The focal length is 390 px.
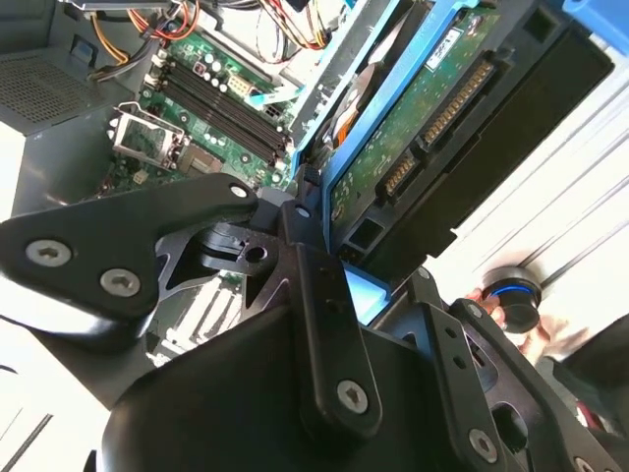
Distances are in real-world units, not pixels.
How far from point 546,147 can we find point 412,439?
400 mm

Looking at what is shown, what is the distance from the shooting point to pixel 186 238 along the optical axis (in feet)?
0.312

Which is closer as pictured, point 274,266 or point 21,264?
point 21,264

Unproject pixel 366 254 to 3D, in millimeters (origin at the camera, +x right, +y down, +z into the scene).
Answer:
(17, 6, 123)

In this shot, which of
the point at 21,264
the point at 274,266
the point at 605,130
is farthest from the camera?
the point at 605,130

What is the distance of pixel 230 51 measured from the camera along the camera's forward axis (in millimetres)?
369

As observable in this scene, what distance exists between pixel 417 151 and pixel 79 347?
0.304 feet

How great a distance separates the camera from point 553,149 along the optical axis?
0.385 metres

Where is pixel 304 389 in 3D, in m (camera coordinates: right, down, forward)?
(-0.002, 0.027, 0.066)

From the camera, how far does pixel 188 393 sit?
0.194 ft

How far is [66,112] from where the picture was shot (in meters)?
0.326

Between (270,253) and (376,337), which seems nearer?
(376,337)

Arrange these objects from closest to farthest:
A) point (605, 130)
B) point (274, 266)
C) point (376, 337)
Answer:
point (376, 337) < point (274, 266) < point (605, 130)

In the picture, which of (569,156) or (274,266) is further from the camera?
(569,156)

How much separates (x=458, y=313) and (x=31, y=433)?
139.3 centimetres

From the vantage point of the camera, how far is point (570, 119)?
1.210 ft

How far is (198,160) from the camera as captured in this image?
424mm

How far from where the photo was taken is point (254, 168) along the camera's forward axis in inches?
16.55

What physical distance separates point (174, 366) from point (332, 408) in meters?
0.027

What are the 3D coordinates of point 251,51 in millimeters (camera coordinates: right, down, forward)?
(-59, -174, 369)

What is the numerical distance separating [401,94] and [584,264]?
42.4 cm

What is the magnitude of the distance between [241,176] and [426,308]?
35.0 centimetres

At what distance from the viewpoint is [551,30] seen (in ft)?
0.284
